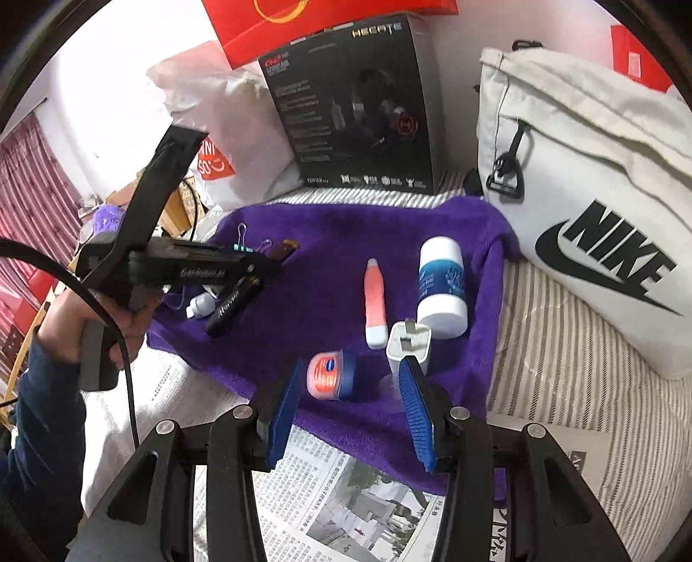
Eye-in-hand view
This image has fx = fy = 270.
From the lens, the black headset box at x=358, y=113 is about 26.6 centimetres away.
In this photo, of the black tube at x=229, y=309 and the spot at x=232, y=175, the one closer to the camera is the black tube at x=229, y=309.
The small white bottle at x=200, y=304 is at a depth of 25.3 centimetres.
